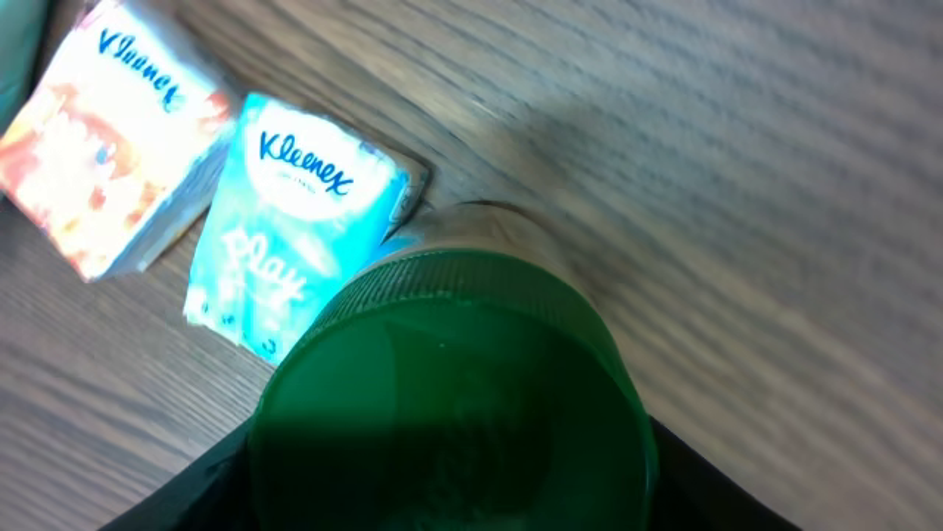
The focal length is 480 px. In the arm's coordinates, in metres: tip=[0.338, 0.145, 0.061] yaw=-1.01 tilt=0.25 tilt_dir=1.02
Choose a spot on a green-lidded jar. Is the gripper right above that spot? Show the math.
Green-lidded jar: pixel (453, 419)
Where the gripper would land: (466, 439)
Offset right in the image ≈ 0.001 m
Offset up in the image ≈ 0.017 m
Image right, in the arm's axes = (cos(yaw), sin(yaw)) = (cos(-1.01), sin(-1.01)) = (0.532, -0.847)
Image up, in the arm's axes = (-sin(yaw), cos(yaw)) = (0.847, 0.532)
Move = offset right × image right + offset up × image up = 0.001 × (0.532, -0.847) + 0.017 × (0.847, 0.532) = (0.015, 0.008) m
Target = tip + move = (0.338, 0.145) + (0.015, 0.008) = (0.353, 0.153) m
Distance to move = √(0.015² + 0.008²) = 0.017 m
Lined up (within 0.02 m)? 0.017 < 0.02, so yes
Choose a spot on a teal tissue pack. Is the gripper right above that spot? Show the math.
Teal tissue pack: pixel (318, 191)
Where the gripper would land: (466, 439)
Offset right in the image ≈ -0.047 m
Offset up in the image ≈ 0.046 m
Image right, in the arm's axes = (cos(yaw), sin(yaw)) = (cos(-1.01), sin(-1.01)) = (0.532, -0.847)
Image up, in the arm's axes = (-sin(yaw), cos(yaw)) = (0.847, 0.532)
Move = offset right × image right + offset up × image up = -0.047 × (0.532, -0.847) + 0.046 × (0.847, 0.532) = (0.014, 0.064) m
Target = tip + move = (0.338, 0.145) + (0.014, 0.064) = (0.352, 0.209) m
Distance to move = √(0.014² + 0.064²) = 0.066 m
Lined up (within 0.02 m)? 0.066 ≥ 0.02, so no
